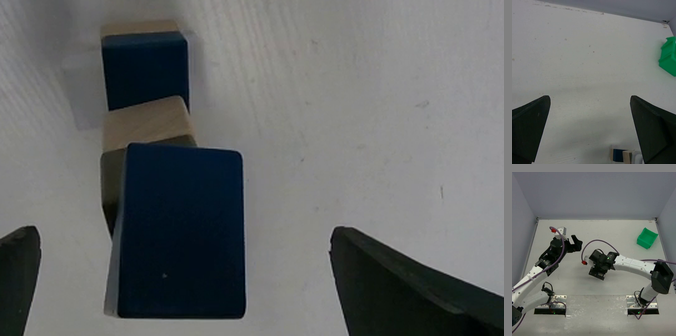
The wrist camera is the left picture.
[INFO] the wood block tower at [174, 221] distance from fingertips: 3.8 cm
